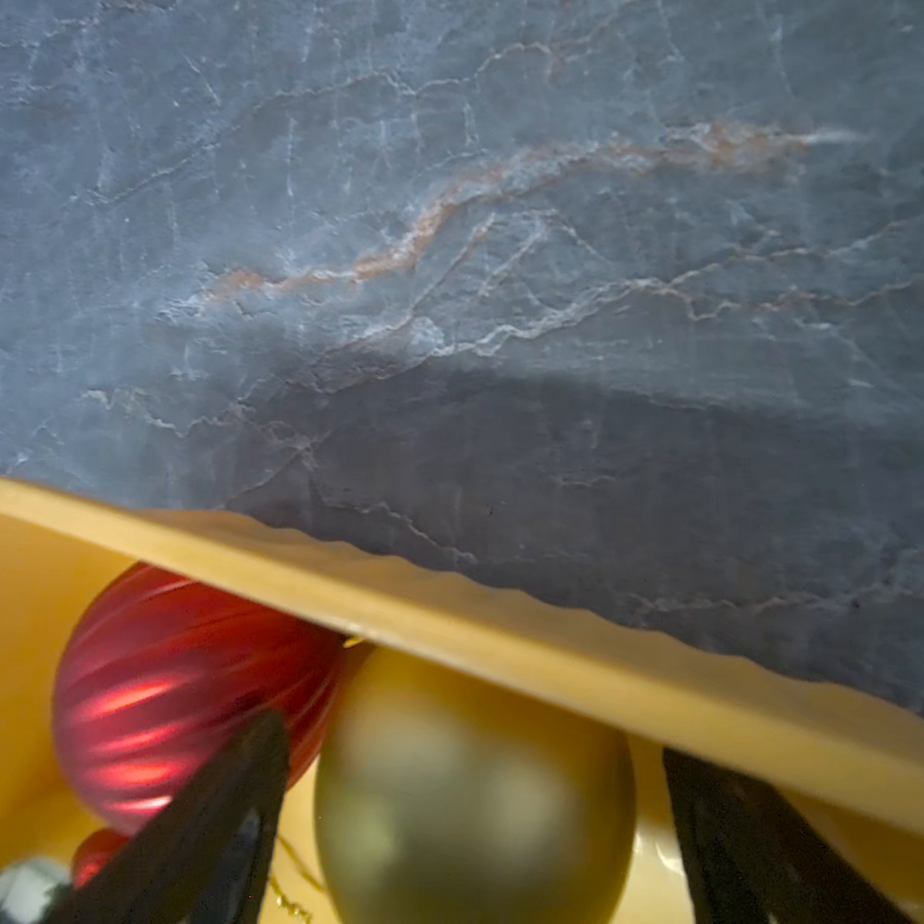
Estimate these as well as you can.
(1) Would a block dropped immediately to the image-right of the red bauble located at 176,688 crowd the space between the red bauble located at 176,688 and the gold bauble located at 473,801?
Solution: Yes
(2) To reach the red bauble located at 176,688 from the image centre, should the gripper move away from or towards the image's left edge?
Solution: Towards
